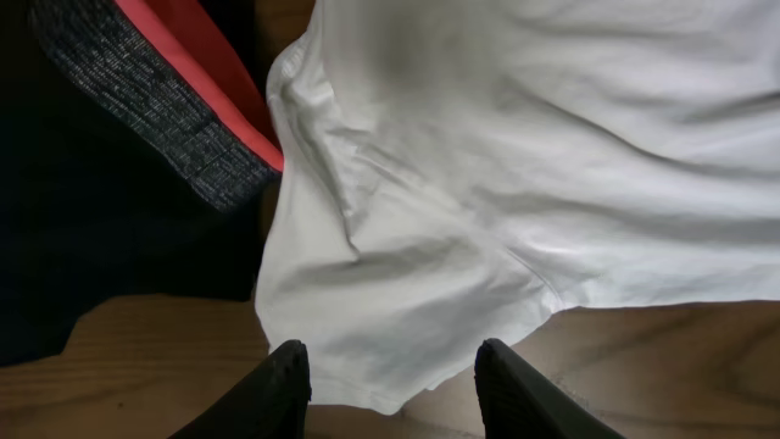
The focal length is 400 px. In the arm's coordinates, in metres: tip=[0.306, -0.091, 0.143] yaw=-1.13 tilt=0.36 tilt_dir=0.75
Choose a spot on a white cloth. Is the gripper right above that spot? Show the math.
White cloth: pixel (531, 139)
Spot straight below the gripper: (420, 249)
Offset right in the image ≈ 0.063 m
Offset up in the image ≈ 0.065 m
Image right, in the arm's axes = (cos(yaw), sin(yaw)) = (cos(-1.13), sin(-1.13)) = (0.427, -0.904)
Image up, in the arm's axes = (-sin(yaw), cos(yaw)) = (0.904, 0.427)
Move = offset right · image right + offset up · image up = 0.063 · (0.427, -0.904) + 0.065 · (0.904, 0.427) = (0.086, -0.029) m
Goal = tip + move = (0.306, -0.091) + (0.086, -0.029) = (0.392, -0.120) m
Length of the move = √(0.086² + (-0.029)²) = 0.091 m
Lined up (within 0.02 m)? 0.091 ≥ 0.02, so no
